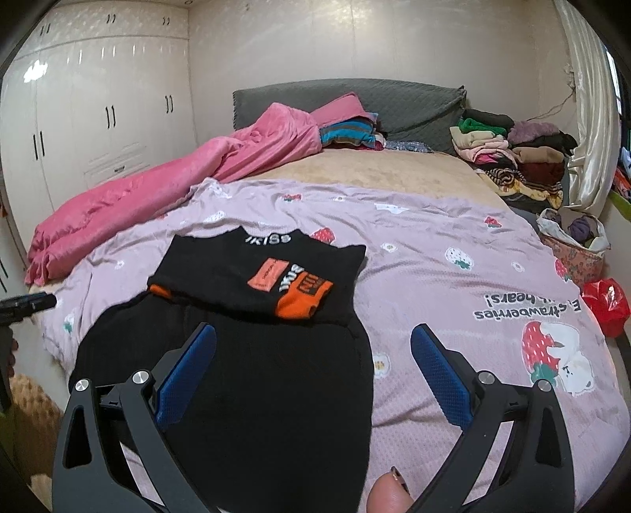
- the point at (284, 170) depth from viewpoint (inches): 45
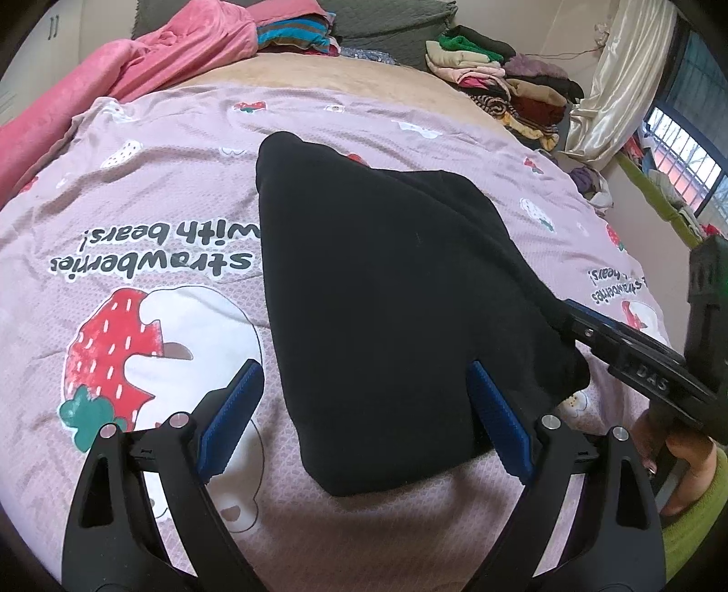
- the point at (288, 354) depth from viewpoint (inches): 5
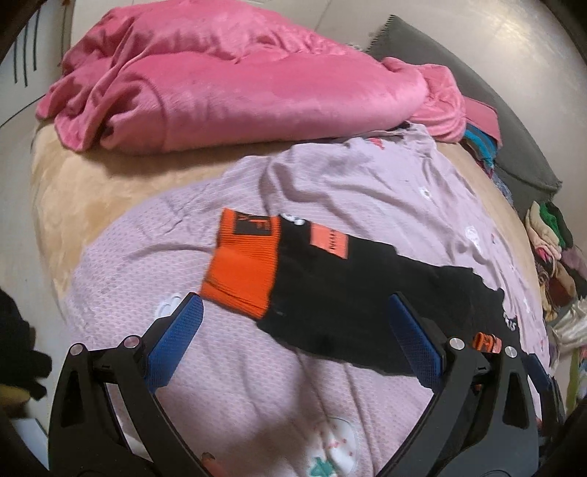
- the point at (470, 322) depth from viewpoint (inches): 9
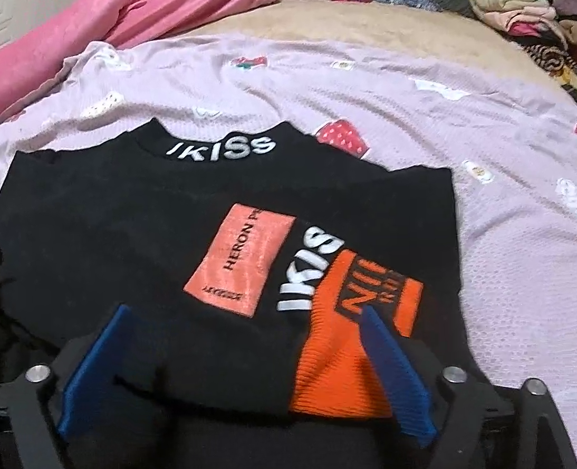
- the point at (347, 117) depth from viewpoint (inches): 13
